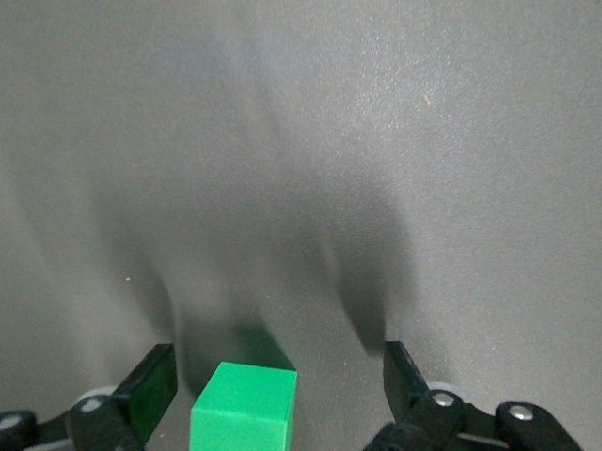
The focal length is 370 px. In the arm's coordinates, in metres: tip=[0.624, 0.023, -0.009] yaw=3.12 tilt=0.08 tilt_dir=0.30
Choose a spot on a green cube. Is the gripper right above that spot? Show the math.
Green cube: at (245, 409)
Going straight down, the gripper lands at: (281, 367)
Error right in the picture ≈ -0.007 m
Error up in the picture ≈ 0.003 m
Picture right, in the arm's axes = (cos(yaw), sin(yaw)) = (cos(3.12), sin(3.12)) = (-1.000, 0.022)
Picture up, in the arm's axes = (-sin(yaw), cos(yaw)) = (-0.022, -1.000)
Move = error right × picture right + error up × picture up = -0.007 × (-1.000, 0.022) + 0.003 × (-0.022, -1.000) = (0.007, -0.003) m
New position = tip + move = (0.624, 0.023) + (0.007, -0.003) = (0.631, 0.020) m
Distance to move = √(0.007² + (-0.003)²) = 0.008 m
Lined up (within 0.02 m)? 0.008 < 0.02, so yes
